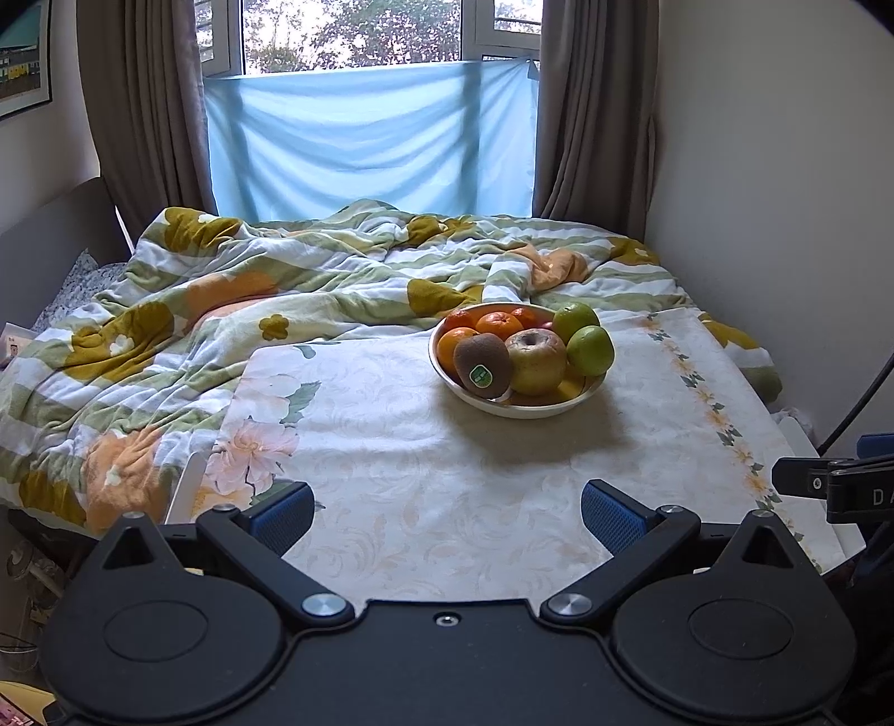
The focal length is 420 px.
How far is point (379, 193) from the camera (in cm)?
148.2
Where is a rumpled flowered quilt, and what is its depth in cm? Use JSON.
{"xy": [224, 291], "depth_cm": 87.1}
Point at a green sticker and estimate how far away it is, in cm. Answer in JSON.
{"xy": [480, 378], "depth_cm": 37.4}
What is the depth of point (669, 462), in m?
0.369
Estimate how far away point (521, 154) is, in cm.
144.6
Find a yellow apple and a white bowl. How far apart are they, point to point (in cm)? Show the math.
Yellow apple: at (535, 361), depth ≈ 39.2 cm
White bowl: at (492, 405), depth ≈ 38.2 cm
Gap across the image ≈ 6.0 cm
Depth gap = 39.2 - 38.2 = 1.0 cm
Total distance = √(gap across the image² + depth gap²) = √(6.0² + 1.0²) = 6.1 cm
